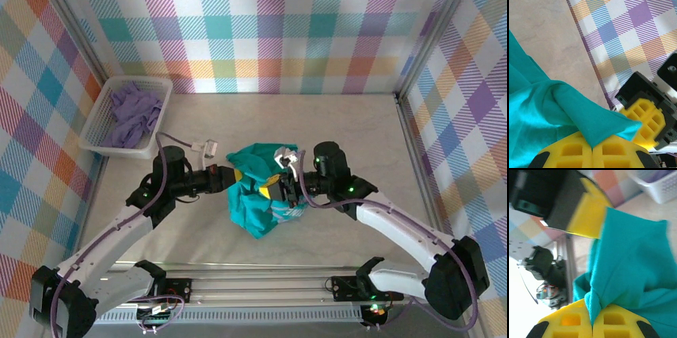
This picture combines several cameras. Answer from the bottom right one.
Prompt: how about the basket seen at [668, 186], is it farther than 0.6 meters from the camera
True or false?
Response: False

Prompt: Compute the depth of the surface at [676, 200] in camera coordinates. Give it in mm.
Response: 483 millimeters

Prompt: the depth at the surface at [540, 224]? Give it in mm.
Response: 678 millimeters

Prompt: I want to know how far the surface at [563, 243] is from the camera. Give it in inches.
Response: 26.2 inches

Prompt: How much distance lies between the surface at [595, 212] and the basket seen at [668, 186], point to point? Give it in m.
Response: 0.448 meters

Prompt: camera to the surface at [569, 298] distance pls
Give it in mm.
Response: 425 millimeters

